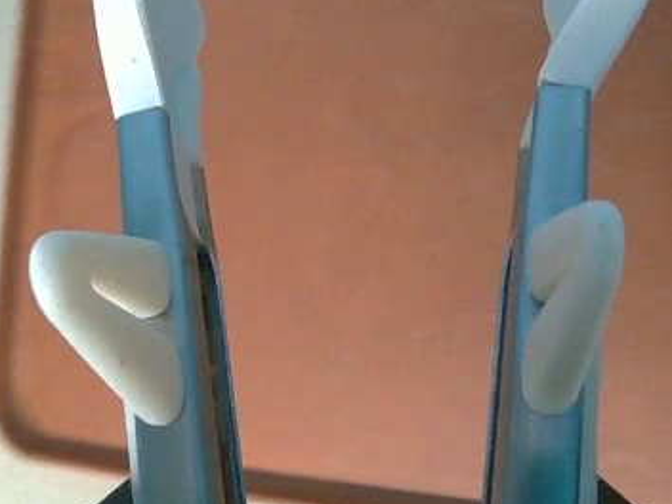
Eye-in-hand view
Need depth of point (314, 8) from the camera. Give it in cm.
30.0 centimetres.
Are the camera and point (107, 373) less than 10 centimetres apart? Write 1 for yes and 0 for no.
1
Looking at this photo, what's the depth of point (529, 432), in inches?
2.9 inches.
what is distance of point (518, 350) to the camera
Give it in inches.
2.9 inches.
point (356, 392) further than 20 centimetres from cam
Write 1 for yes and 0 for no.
1
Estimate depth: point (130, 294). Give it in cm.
7.9 centimetres.
